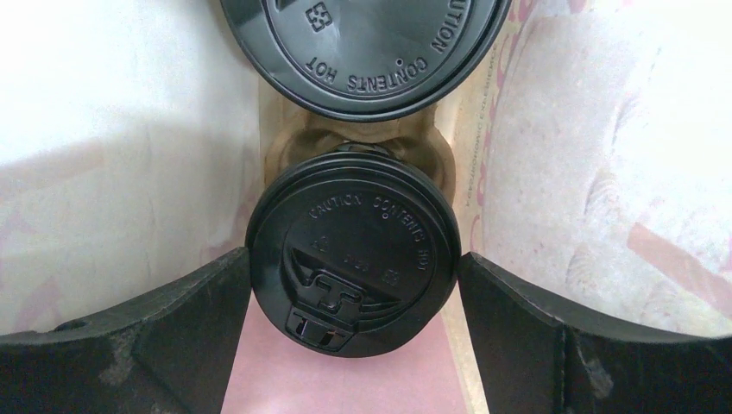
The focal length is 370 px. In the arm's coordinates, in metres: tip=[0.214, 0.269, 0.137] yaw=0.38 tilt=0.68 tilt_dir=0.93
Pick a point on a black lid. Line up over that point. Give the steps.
Black lid: pixel (354, 241)
Where the gripper would land: (353, 256)
Gap right in the image: about -0.003 m
Gap up in the image: about 0.012 m
Image right, in the arm's axes = (cos(yaw), sin(yaw)) = (cos(0.38), sin(0.38)) = (0.929, 0.371)
Image up, in the arm's axes = (-sin(yaw), cos(yaw)) = (-0.371, 0.929)
Move = gap right * image right + gap up * image up = -0.003 * (0.929, 0.371) + 0.012 * (-0.371, 0.929) = (-0.007, 0.010) m
New position = tip + move = (0.214, 0.269) + (-0.007, 0.010) = (0.207, 0.279) m
Distance to move = sqrt((-0.007)^2 + 0.010^2) = 0.012 m
Lined up before moving (within 0.02 m)? 0.012 < 0.02, so yes
